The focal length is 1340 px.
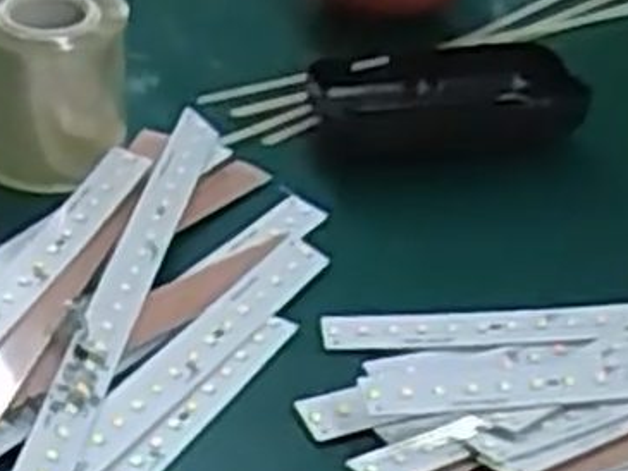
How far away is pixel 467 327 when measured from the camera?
1.528ft

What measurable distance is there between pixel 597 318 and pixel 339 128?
147 mm

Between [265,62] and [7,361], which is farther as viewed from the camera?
[265,62]

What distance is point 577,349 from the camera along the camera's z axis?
454 mm

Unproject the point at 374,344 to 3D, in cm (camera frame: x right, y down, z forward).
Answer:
(2.0, 3.7, 45.9)

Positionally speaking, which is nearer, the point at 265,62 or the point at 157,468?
the point at 157,468

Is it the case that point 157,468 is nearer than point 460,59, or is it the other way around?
point 157,468

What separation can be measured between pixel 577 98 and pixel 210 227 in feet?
0.561

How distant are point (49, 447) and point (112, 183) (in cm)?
13.3

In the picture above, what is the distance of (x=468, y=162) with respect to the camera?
0.552 meters

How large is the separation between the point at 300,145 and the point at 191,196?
6.2 centimetres

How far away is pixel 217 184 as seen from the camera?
0.522m

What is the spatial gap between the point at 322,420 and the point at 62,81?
0.545 ft

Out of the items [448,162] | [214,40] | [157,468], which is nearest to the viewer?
[157,468]

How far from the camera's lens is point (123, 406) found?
0.415 m

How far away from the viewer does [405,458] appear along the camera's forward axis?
1.306 ft

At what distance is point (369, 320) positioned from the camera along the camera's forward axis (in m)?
0.467

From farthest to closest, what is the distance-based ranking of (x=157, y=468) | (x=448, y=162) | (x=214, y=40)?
(x=214, y=40) → (x=448, y=162) → (x=157, y=468)

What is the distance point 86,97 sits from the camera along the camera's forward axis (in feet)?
1.705

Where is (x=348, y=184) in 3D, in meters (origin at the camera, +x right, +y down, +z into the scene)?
(0.013, -0.020, 0.535)

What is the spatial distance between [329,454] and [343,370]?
1.49 inches

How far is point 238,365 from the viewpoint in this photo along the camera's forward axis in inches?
17.52

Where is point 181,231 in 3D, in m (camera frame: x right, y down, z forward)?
(-0.049, -0.002, 0.493)
